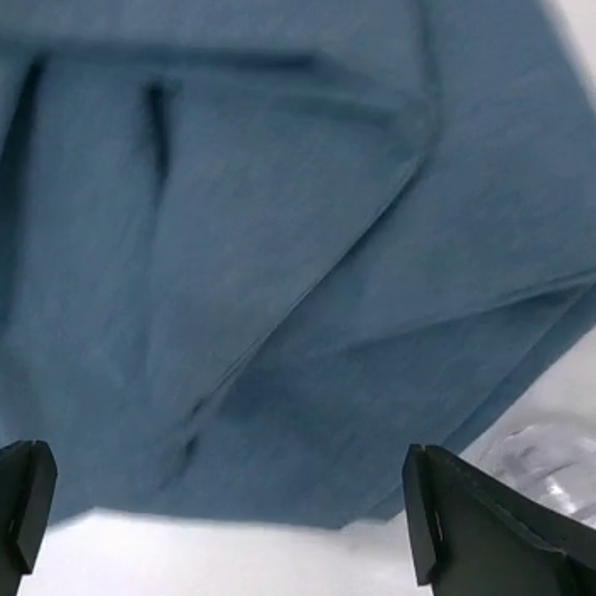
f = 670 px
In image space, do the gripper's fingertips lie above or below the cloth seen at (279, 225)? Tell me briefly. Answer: In the 2D image, the gripper's fingertips are below the cloth seen at (279, 225).
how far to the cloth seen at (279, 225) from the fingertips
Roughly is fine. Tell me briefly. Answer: About 9 centimetres.
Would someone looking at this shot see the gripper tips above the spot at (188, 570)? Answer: Yes.
